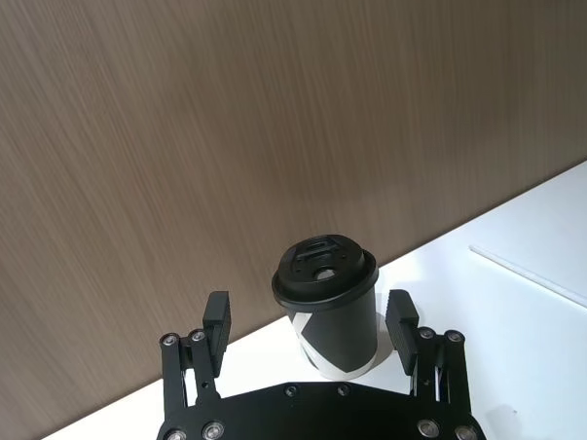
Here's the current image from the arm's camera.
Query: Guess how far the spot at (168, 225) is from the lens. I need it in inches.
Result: Roughly 14.4 in.
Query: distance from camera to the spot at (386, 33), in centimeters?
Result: Around 40.4 cm.
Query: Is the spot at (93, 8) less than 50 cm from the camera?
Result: Yes
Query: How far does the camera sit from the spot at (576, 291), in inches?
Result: It's roughly 14.1 in from the lens.
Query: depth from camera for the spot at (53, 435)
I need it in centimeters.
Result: The depth is 36.7 cm.
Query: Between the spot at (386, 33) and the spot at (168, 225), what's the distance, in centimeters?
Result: I'd say 29.9 cm.
